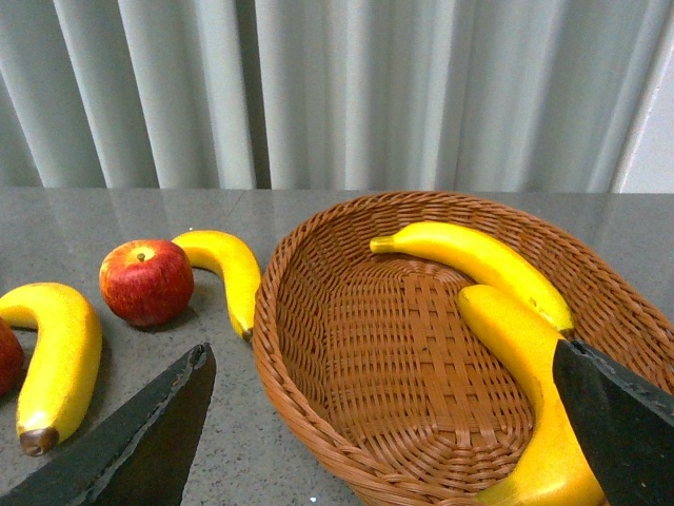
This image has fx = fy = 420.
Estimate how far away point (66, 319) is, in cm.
30.6
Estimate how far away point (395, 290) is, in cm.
38.3
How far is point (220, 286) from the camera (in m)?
0.408
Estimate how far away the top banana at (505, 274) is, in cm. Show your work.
Actual span ≈ 15.9 cm
Opposite edges: (400, 230), (565, 300)
Span in pixels = √((565 − 400)² + (300 − 230)²) = 179 px
Depth = focal length × actual span ÷ span in pixels = 420 × 15.9 ÷ 179 = 37.3 cm
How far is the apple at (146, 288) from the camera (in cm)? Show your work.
Actual span ≈ 7.2 cm
Opposite edges: (146, 239), (146, 326)
Span in pixels = 326 − 239 = 87 px
Depth = focal length × actual span ÷ span in pixels = 420 × 7.2 ÷ 87 = 34.8 cm
